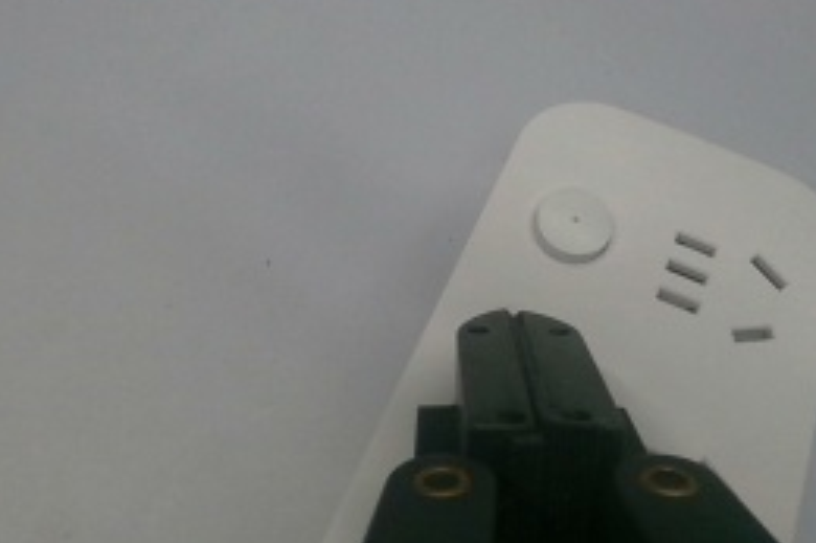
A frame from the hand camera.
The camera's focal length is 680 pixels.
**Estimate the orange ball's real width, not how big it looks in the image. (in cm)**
I can't spot any orange ball.

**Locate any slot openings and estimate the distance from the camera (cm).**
688,271, 12.4 cm

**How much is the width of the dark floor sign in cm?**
I can't find the dark floor sign in this picture.

